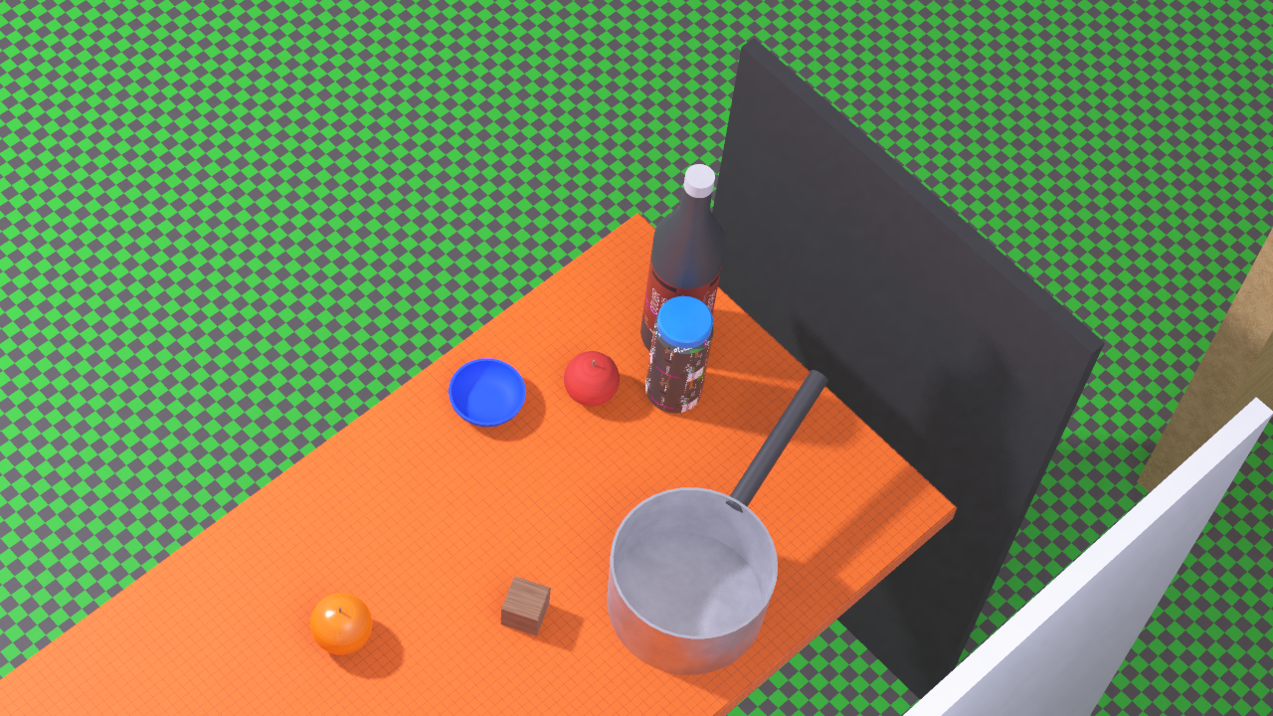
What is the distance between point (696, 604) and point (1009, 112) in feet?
5.242

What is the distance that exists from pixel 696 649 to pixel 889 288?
1.788ft

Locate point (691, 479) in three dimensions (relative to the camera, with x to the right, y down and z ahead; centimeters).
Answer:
(5.9, 13.1, 256.8)

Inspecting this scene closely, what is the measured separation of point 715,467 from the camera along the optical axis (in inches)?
101.48

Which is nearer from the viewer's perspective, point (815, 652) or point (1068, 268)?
point (815, 652)

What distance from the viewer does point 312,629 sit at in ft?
7.893

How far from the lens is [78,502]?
3.366 m

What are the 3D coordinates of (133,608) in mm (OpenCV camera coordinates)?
(-515, 256, 2444)

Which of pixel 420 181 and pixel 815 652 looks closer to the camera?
pixel 815 652

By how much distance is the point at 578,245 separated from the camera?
3.652m

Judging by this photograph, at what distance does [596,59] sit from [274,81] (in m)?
0.513

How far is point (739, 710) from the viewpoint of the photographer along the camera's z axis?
3276mm

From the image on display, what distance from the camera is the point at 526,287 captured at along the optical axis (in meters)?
3.605

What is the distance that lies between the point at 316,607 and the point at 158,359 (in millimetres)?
1173

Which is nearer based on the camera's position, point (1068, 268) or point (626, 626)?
point (626, 626)

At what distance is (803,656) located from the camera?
10.906 ft

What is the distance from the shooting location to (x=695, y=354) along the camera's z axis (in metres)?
2.501
